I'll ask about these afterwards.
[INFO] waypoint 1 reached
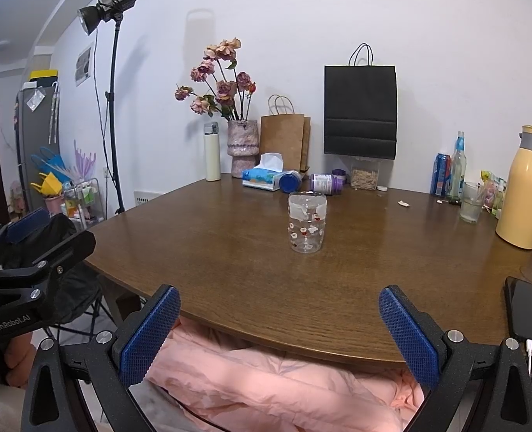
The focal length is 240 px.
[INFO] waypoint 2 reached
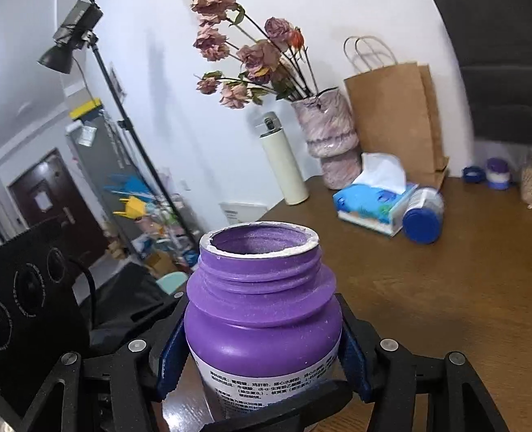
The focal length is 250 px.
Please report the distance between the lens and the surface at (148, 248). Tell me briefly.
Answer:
I'd estimate 222.9 cm.
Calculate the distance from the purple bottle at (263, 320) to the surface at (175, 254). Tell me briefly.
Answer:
It's about 195.0 cm.
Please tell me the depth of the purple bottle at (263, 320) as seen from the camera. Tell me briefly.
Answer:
Maybe 6.9 cm.
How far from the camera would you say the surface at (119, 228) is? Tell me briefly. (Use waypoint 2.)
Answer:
Looks like 235.2 cm.
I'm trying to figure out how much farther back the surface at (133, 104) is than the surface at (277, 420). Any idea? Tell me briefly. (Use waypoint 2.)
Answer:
Looks like 144.4 cm.
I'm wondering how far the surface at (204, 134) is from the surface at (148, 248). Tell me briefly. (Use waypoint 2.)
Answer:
~157.7 cm
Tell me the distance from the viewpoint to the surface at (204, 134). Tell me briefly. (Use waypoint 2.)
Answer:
Looks like 110.4 cm.
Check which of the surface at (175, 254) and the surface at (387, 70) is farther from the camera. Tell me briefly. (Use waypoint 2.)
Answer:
It would be the surface at (175, 254).
